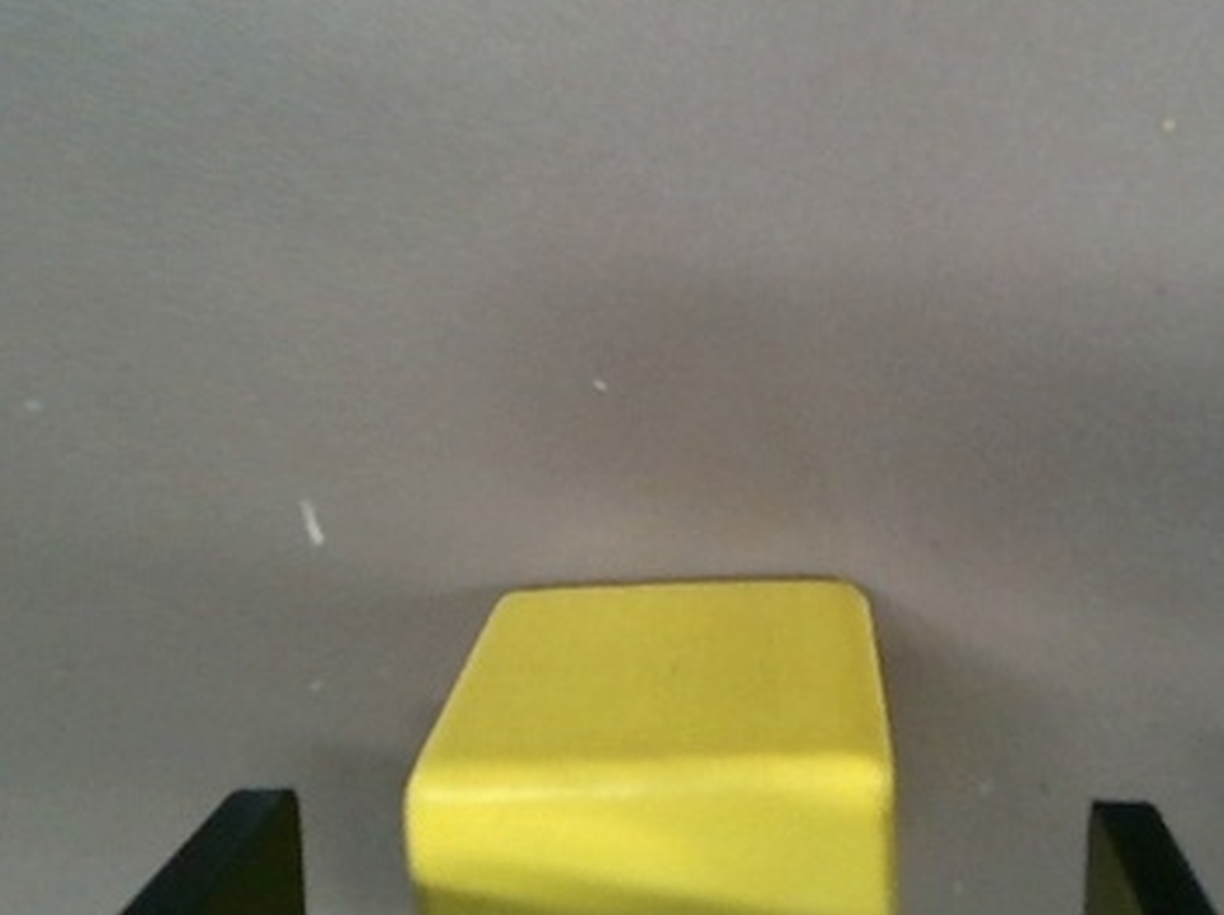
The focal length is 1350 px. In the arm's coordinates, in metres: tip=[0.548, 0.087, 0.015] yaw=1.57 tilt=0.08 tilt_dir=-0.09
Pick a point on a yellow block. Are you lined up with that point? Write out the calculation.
Yellow block: pixel (657, 899)
Where the gripper would land: (707, 833)
Offset right in the picture ≈ -0.003 m
Offset up in the picture ≈ 0.012 m (measured in the arm's xy plane; from this camera angle, the point appears below the landing spot)
Picture right, in the arm's axes = (cos(yaw), sin(yaw)) = (cos(1.57), sin(1.57)) = (0.001, 1.000)
Picture up, in the arm's axes = (-sin(yaw), cos(yaw)) = (-1.000, 0.001)
Move = offset right × picture right + offset up × picture up = -0.003 × (0.001, 1.000) + 0.012 × (-1.000, 0.001) = (-0.012, -0.003) m
Goal = tip + move = (0.548, 0.087) + (-0.012, -0.003) = (0.536, 0.084) m
Distance to move = √((-0.012)² + (-0.003)²) = 0.012 m
Lined up (within 0.02 m)? 0.012 < 0.02, so yes
